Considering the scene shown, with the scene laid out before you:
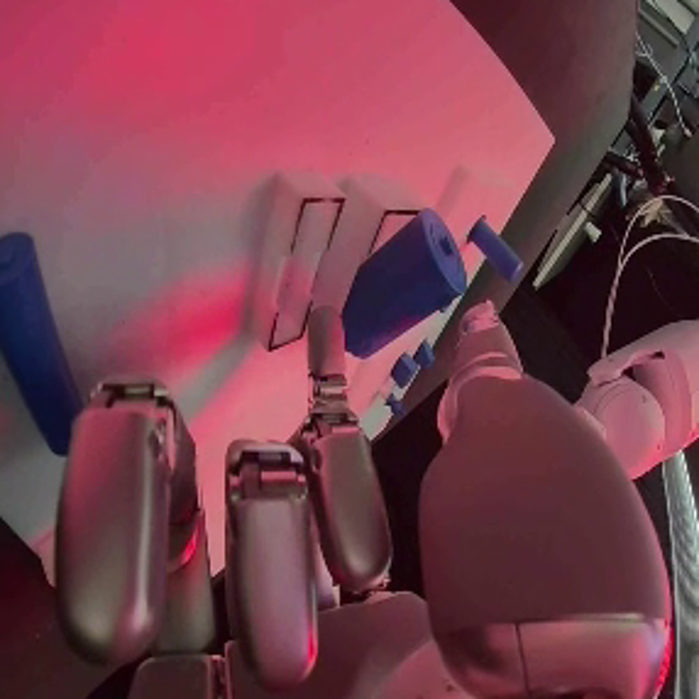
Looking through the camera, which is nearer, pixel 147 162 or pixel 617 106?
pixel 147 162

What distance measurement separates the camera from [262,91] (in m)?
0.08

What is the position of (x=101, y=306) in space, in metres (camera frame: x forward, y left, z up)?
(0.079, 0.069, 0.012)

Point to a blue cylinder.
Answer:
[23,323]

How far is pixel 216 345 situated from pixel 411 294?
7.8cm

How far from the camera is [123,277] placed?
0.08 metres

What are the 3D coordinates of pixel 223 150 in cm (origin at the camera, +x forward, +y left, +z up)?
(8.1, 3.4, 4.3)

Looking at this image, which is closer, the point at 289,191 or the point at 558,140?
the point at 289,191

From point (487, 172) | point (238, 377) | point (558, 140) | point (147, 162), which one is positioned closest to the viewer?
point (147, 162)

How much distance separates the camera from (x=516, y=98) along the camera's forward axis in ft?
0.53

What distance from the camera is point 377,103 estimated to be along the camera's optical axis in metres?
0.11

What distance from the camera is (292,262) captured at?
0.361 feet

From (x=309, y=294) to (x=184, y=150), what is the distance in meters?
0.06

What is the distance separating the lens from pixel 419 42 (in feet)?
0.32

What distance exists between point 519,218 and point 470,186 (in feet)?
0.62

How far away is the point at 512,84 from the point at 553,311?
268.7 centimetres

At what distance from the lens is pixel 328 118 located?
0.321 ft

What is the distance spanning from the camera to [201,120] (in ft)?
0.24
